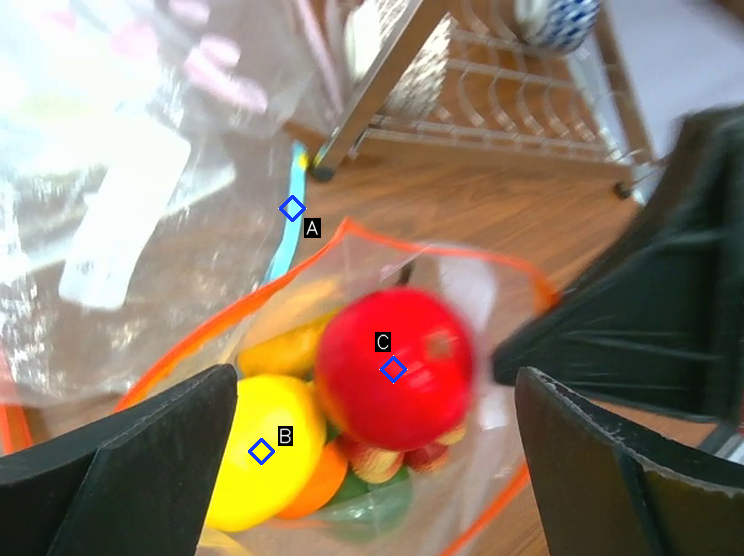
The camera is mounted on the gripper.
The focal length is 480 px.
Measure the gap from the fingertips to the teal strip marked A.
About 282mm.

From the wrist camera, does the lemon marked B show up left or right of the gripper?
Hmm, left.

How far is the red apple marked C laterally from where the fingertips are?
5mm right or so.

